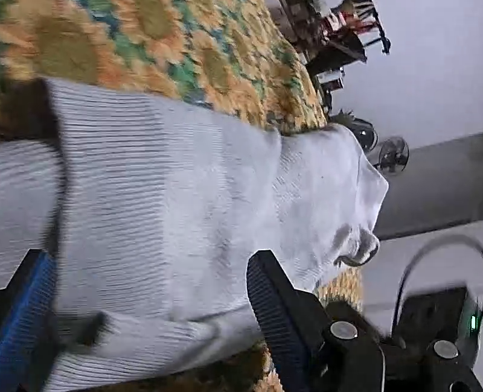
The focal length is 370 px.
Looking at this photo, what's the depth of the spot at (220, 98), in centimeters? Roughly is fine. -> 32 centimeters.
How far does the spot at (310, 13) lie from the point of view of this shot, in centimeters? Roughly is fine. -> 222 centimeters.
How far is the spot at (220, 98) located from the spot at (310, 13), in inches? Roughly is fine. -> 88 inches.
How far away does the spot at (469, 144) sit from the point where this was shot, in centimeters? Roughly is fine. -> 338 centimeters.
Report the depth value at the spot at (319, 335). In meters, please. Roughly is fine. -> 0.08 meters.
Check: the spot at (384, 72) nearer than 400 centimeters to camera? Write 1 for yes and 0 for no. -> 1
